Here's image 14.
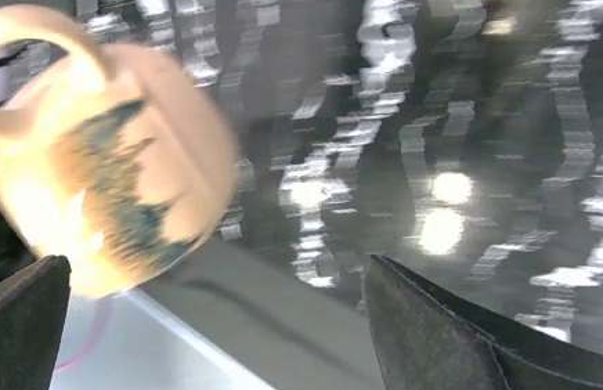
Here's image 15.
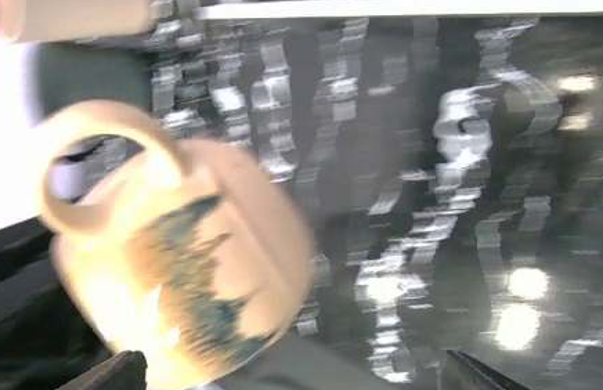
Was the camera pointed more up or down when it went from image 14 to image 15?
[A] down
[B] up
[B] up

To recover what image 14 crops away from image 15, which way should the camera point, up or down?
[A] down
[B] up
[B] up

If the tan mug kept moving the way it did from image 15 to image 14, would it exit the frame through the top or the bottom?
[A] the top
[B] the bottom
[A] the top

